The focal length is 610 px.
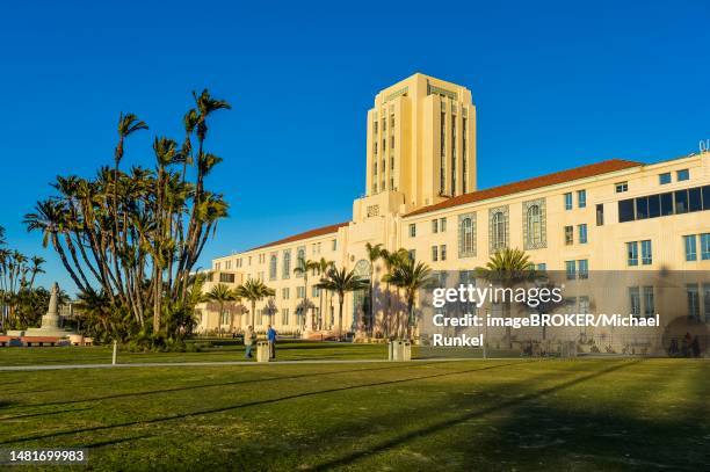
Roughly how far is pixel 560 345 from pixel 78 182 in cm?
3913

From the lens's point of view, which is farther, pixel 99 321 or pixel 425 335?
pixel 425 335

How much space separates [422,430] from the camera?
431 inches

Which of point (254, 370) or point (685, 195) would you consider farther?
point (685, 195)

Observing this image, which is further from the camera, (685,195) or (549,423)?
(685,195)

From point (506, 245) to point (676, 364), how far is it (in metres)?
32.2

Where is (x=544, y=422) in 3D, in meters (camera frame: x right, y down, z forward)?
(3.77, 3.72, 12.13)

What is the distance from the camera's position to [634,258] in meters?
50.0

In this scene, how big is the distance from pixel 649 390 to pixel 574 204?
41.9 metres

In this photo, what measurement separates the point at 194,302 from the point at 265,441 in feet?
95.4

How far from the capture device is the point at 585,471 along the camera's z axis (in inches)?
323

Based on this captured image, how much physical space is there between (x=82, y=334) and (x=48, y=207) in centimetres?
1135

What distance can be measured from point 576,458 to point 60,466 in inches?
284

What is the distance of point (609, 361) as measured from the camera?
3619 centimetres

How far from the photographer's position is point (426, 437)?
10305 mm

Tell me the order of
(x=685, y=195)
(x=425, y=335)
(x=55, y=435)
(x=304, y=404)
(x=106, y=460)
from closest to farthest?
1. (x=106, y=460)
2. (x=55, y=435)
3. (x=304, y=404)
4. (x=685, y=195)
5. (x=425, y=335)

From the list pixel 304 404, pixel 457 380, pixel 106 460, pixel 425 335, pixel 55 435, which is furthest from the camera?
pixel 425 335

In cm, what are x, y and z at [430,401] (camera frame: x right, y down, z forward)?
(188, 409, 1505)

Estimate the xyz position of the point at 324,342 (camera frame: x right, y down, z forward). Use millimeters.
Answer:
(-3500, 12150, 69438)

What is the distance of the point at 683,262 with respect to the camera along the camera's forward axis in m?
46.3

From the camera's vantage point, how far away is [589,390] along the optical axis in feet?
61.0

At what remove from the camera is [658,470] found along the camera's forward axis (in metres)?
8.31

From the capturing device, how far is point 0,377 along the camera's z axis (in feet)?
65.7
